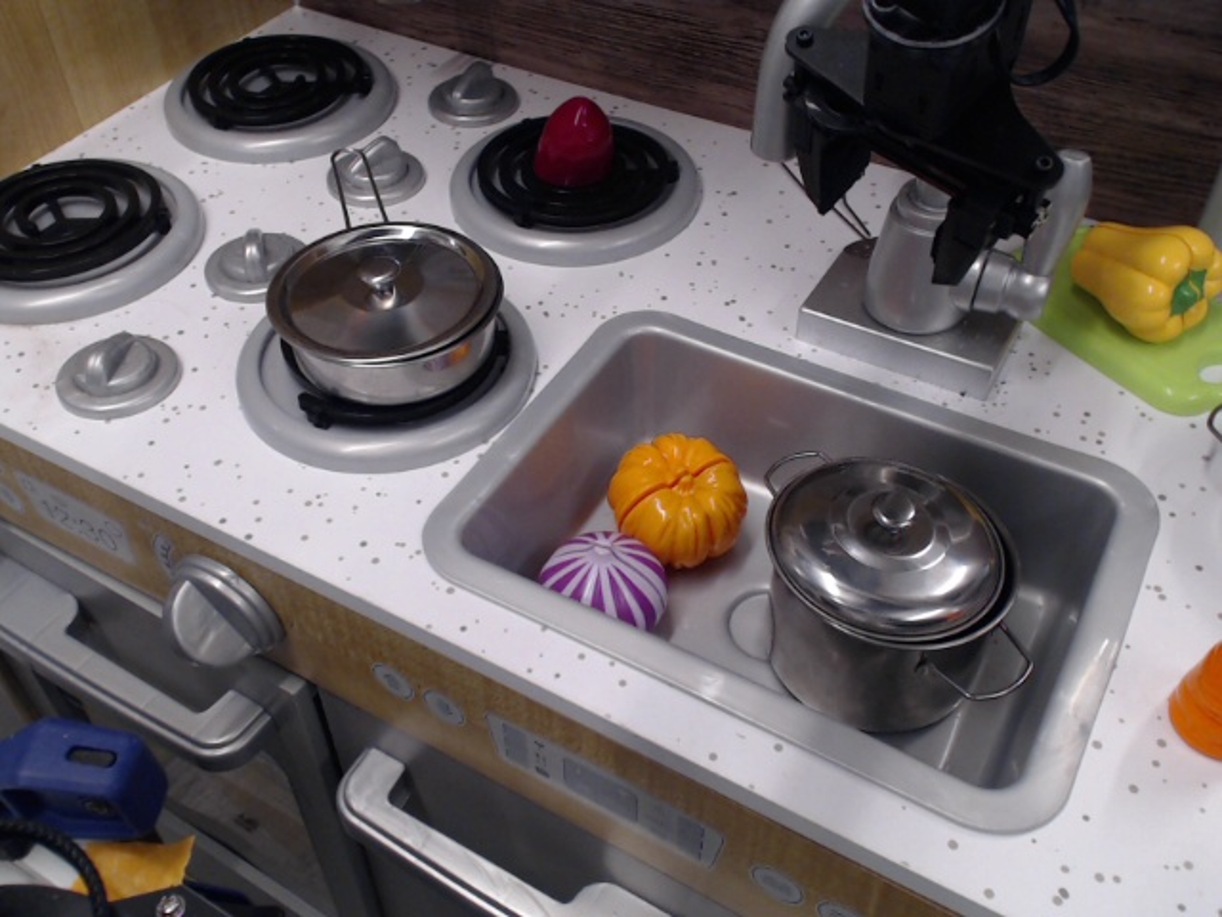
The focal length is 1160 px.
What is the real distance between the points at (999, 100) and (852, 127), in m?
0.051
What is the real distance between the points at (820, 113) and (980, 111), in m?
0.054
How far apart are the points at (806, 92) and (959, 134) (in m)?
0.059
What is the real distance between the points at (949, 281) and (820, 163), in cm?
6.2
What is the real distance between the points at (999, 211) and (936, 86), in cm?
4.9
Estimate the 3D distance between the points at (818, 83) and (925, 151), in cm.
4.4
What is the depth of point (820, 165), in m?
0.414
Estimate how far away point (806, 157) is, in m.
0.417
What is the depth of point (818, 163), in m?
0.414
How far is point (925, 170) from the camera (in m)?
0.390
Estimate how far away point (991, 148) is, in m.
0.363
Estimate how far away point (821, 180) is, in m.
0.421
